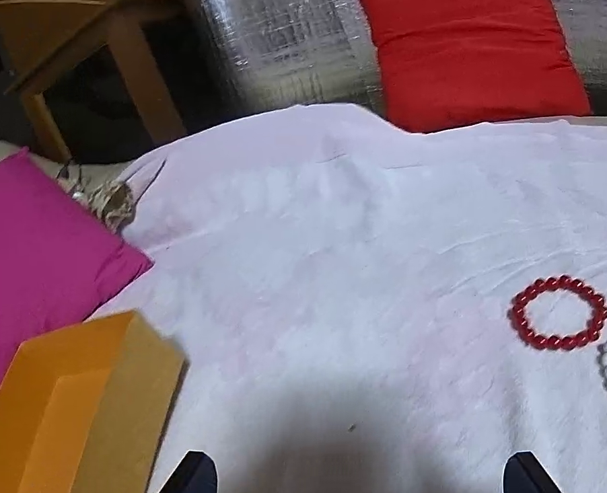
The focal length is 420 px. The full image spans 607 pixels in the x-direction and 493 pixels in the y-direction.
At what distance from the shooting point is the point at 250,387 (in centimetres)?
28.3

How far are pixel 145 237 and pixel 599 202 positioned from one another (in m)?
0.62

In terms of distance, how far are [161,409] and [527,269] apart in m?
0.29

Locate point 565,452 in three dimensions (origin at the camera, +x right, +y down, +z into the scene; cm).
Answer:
(13.4, 10.0, 16.0)

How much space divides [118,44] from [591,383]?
101.3 centimetres

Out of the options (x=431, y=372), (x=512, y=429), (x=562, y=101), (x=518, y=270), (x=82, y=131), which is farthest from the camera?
(x=82, y=131)

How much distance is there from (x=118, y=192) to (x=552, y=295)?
0.60 metres

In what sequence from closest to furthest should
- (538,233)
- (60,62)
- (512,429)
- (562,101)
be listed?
(512,429) < (538,233) < (562,101) < (60,62)

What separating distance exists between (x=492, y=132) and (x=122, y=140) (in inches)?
33.13

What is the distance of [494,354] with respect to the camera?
0.23 m

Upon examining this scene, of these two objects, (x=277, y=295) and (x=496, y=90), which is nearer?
(x=277, y=295)

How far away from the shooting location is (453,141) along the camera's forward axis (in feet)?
1.78

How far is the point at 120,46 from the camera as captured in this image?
801 mm

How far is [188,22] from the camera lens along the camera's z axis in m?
0.94

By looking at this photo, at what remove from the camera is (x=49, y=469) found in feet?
0.93

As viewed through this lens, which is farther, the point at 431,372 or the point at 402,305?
the point at 402,305

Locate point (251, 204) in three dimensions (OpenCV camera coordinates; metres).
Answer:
(-0.073, -0.060, 0.575)

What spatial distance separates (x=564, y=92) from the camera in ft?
2.09

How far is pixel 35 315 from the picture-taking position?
1.475ft

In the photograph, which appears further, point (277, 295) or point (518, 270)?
point (277, 295)

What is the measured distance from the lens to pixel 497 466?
171 millimetres

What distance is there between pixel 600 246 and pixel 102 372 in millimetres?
453

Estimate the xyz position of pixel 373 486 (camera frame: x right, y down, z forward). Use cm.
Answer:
(3.5, 12.6, 18.9)
